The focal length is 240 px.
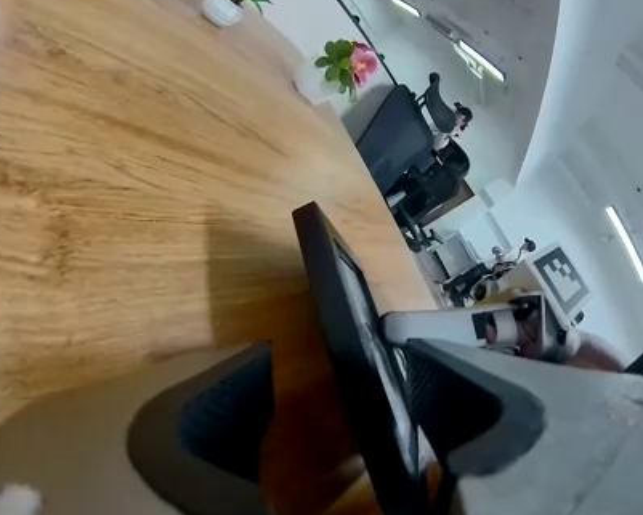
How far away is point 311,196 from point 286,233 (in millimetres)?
73

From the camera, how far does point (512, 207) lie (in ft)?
11.773

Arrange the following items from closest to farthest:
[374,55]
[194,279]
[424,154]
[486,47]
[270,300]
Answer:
[194,279]
[270,300]
[374,55]
[424,154]
[486,47]

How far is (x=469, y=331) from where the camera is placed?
0.496 ft

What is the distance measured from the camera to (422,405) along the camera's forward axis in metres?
0.100

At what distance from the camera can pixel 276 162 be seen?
0.692 feet

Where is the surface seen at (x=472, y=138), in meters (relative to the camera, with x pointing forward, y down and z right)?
(3.825, -2.263, 2.934)

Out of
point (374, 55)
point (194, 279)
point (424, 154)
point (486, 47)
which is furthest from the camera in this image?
point (486, 47)

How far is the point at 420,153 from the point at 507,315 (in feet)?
4.413

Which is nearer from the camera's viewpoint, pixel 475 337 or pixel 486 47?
pixel 475 337

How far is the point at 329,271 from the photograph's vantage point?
0.378 ft

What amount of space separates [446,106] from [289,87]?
3.492 feet

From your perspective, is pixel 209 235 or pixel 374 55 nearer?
pixel 209 235

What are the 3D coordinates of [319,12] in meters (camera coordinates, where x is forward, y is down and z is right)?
(0.520, -0.744, -0.020)

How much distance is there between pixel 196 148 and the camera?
141mm

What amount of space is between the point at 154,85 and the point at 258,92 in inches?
6.09

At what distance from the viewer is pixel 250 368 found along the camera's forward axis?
0.102m

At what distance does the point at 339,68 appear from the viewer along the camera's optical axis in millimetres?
318

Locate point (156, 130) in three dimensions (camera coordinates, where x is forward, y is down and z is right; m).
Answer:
(0.120, -0.073, -0.102)

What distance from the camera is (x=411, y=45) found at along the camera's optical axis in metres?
3.687

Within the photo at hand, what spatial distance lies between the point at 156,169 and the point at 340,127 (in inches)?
18.36

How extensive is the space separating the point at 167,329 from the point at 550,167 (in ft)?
17.545

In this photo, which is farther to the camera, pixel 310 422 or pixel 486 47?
pixel 486 47
